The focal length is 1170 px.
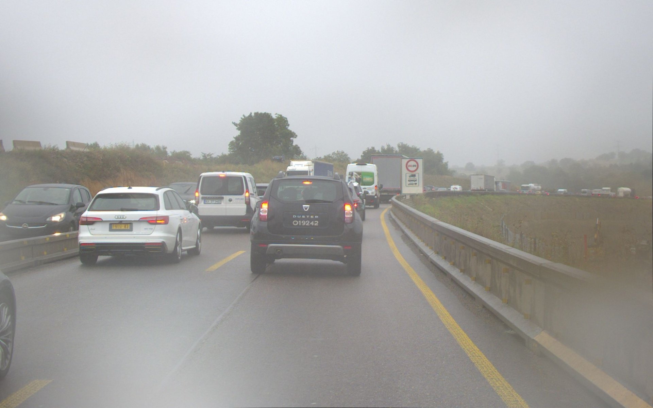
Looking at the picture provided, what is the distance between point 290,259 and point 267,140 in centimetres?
189

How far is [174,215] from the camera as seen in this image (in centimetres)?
2028

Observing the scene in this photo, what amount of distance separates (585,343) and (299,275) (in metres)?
9.35

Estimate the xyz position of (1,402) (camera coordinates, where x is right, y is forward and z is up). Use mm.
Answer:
(-2208, 7959, -1377)

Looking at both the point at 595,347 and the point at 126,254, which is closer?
the point at 595,347

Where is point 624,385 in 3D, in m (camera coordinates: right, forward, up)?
(2.00, 7.75, -1.23)

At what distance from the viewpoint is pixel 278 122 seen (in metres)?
18.2

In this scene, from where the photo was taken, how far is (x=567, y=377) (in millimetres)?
9117

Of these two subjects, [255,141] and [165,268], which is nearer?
[255,141]

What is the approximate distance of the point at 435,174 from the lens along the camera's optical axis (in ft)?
210

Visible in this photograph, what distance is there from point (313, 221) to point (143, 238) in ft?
11.9

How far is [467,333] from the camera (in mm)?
11850

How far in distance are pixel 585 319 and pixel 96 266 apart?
12.6 metres

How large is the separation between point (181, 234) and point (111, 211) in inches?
51.2

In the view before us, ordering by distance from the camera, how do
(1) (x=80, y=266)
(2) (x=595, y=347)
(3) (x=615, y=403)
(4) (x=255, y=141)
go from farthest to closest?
(1) (x=80, y=266) > (4) (x=255, y=141) > (2) (x=595, y=347) > (3) (x=615, y=403)

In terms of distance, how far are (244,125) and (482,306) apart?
17.8 feet

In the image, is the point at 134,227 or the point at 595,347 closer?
the point at 595,347

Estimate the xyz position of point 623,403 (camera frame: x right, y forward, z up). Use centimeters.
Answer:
(191, 742, -129)

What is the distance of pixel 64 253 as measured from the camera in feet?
65.3

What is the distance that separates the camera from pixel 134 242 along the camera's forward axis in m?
20.1

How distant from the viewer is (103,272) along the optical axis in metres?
20.1

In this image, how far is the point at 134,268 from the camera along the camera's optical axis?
20094mm

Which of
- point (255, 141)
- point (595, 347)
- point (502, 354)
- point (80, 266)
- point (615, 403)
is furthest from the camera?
point (80, 266)
